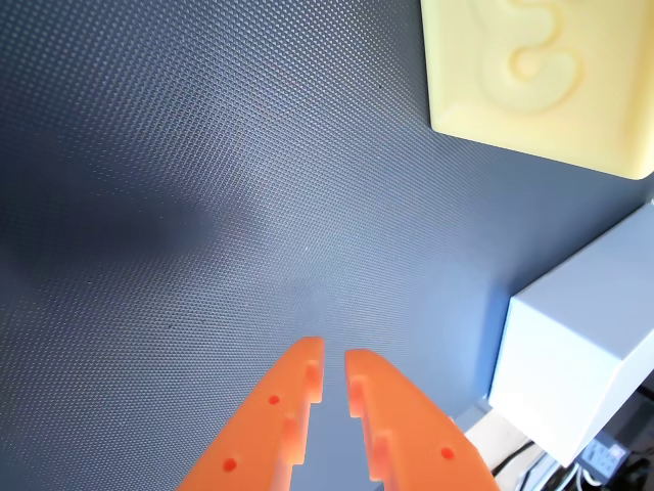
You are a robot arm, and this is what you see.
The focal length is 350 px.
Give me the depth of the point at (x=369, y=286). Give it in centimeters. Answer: 21.5
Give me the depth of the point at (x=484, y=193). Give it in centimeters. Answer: 23.3
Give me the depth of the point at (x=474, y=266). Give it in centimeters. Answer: 26.4
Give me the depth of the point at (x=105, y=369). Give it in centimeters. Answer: 15.2
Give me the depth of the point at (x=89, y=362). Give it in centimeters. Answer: 14.7
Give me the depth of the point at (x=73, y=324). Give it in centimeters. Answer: 13.7
